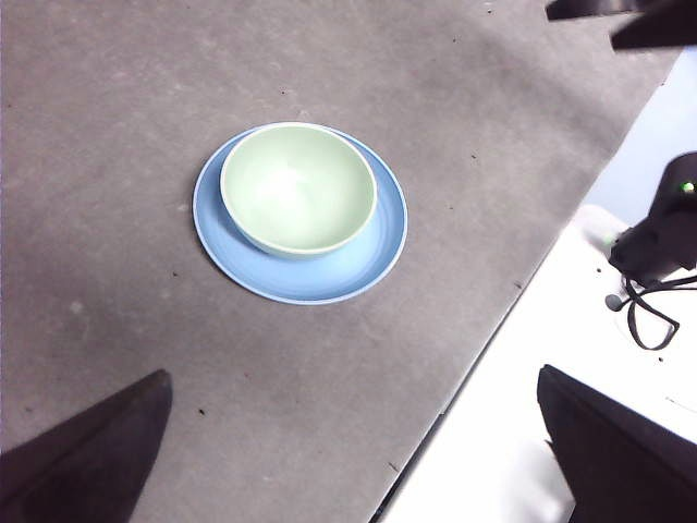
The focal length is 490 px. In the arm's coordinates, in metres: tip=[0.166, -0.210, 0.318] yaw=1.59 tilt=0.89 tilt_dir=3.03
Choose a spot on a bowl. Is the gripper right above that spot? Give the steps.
Bowl: at (298, 187)
Going straight down, the gripper lands at: (298, 494)
Gap right in the image ≈ -0.017 m
Gap up in the image ≈ 0.273 m
Image right, in the arm's axes = (cos(yaw), sin(yaw)) = (cos(1.59), sin(1.59)) = (-0.019, 1.000)
Image up, in the arm's axes = (-sin(yaw), cos(yaw)) = (-1.000, -0.019)
Move = gap right × image right + gap up × image up = -0.017 × (-0.019, 1.000) + 0.273 × (-1.000, -0.019) = (-0.273, -0.022) m
Goal = tip + move = (0.166, -0.210) + (-0.273, -0.022) = (-0.107, -0.232) m
Length of the move = √((-0.273)² + (-0.022)²) = 0.274 m
Lined up (within 0.02 m)? 0.274 ≥ 0.02, so no
